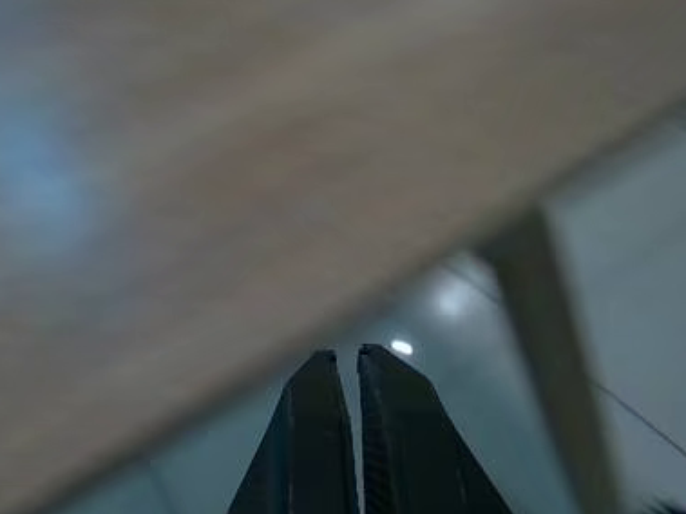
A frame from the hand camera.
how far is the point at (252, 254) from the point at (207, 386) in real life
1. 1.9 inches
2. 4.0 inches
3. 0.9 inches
1
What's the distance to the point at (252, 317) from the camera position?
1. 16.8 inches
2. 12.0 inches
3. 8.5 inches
3
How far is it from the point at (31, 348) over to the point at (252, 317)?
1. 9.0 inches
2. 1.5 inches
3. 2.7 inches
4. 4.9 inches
3
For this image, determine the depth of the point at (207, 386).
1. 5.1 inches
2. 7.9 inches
2
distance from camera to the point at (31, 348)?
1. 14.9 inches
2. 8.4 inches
2
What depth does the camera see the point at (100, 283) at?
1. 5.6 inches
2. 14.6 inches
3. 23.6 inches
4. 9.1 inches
4
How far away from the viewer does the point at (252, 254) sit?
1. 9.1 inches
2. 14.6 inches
1
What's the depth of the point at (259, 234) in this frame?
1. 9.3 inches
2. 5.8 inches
1
